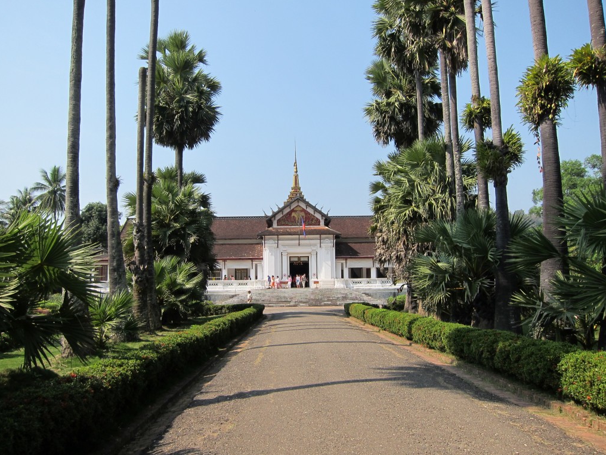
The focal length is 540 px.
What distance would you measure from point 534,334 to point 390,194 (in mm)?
11493

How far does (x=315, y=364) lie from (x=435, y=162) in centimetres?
1063

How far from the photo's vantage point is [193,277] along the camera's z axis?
71.5ft

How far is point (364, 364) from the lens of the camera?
1085cm

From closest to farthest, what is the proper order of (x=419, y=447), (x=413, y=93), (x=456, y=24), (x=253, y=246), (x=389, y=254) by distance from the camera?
(x=419, y=447) < (x=456, y=24) < (x=389, y=254) < (x=413, y=93) < (x=253, y=246)

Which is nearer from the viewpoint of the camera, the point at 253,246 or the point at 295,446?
the point at 295,446

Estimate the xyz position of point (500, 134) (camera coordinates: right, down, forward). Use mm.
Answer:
(4523, -2141, 12505)

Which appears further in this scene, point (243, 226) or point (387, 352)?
point (243, 226)

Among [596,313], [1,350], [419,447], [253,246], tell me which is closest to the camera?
[419,447]

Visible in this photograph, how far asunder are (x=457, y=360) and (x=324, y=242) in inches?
1559

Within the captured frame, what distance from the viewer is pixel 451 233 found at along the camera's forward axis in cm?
1379

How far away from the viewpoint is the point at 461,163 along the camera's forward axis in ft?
64.3

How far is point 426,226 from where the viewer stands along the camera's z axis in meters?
15.2

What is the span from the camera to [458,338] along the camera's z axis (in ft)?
37.6

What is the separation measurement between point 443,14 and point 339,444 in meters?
15.3

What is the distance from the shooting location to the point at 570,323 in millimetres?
9302

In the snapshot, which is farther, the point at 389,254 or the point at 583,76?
the point at 389,254

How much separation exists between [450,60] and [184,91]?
1420 centimetres

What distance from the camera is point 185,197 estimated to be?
24.3 meters

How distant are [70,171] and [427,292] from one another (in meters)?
8.61

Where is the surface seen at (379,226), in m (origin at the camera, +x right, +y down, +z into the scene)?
(3.37, -0.06, 23.93)

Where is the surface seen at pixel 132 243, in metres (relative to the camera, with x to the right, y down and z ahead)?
(-6.61, 0.63, 21.06)

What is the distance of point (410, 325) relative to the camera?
1600 centimetres
